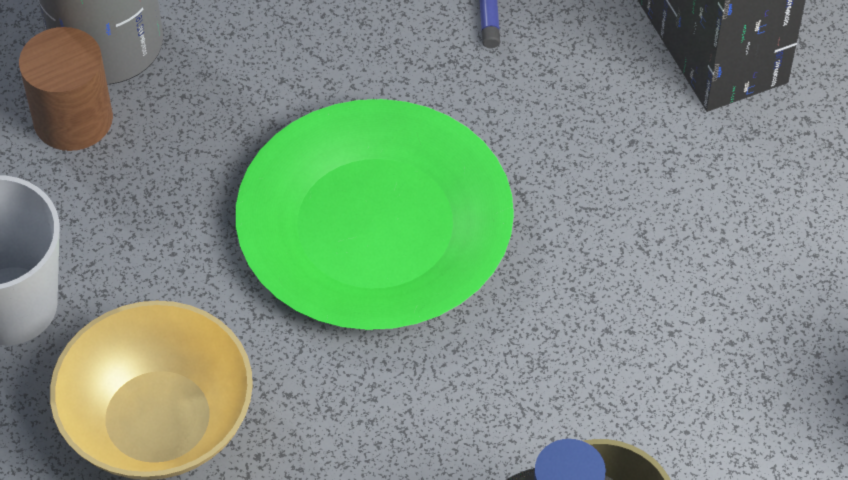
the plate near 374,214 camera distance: 1.44m
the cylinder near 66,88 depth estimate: 1.42m
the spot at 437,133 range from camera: 1.46m
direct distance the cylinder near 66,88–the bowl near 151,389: 0.20m
